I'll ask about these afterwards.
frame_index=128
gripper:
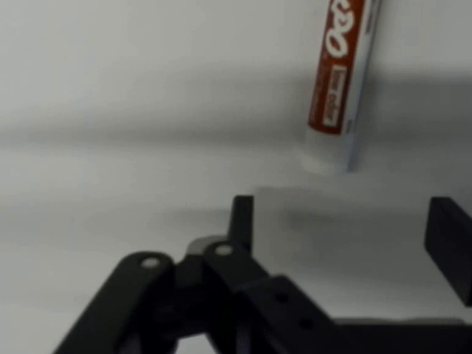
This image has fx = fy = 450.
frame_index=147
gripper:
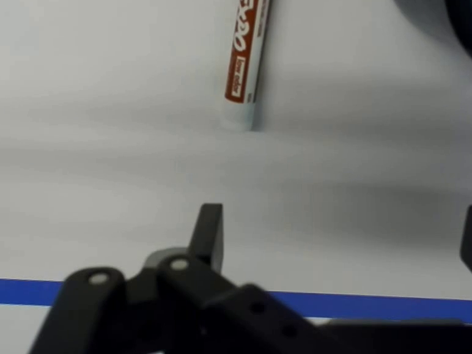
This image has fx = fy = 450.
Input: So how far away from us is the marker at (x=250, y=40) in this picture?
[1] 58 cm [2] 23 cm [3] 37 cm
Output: [2]
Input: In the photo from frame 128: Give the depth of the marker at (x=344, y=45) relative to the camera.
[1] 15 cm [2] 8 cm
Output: [1]
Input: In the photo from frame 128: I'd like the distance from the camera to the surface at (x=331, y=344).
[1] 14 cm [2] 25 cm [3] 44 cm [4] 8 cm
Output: [4]
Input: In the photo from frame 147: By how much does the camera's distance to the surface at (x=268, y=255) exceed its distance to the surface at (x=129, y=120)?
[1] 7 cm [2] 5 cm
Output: [2]
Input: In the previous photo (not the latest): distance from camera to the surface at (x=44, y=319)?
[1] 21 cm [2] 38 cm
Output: [1]
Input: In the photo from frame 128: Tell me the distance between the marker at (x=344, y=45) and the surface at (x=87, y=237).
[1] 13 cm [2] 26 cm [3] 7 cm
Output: [1]
